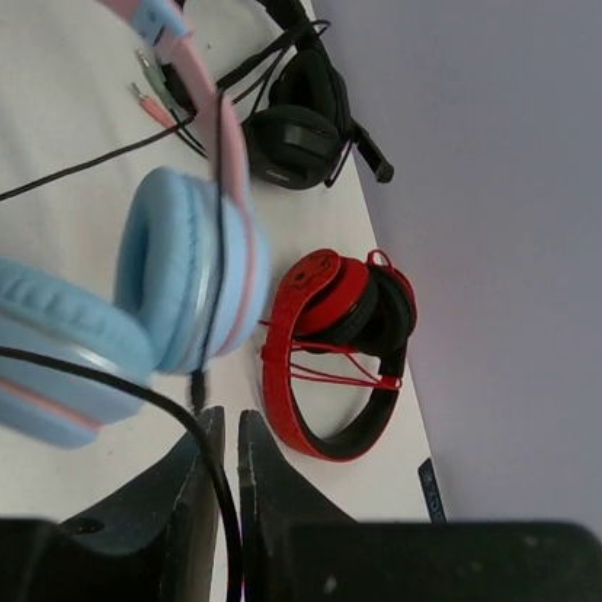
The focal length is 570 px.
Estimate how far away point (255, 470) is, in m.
0.099
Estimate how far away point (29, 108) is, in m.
0.370
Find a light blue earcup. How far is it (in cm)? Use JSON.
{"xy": [169, 277], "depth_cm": 21.5}
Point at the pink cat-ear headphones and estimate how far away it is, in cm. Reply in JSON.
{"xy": [32, 352], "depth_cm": 19.6}
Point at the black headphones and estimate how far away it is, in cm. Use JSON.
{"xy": [298, 138], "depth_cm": 45.0}
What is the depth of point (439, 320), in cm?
61.9
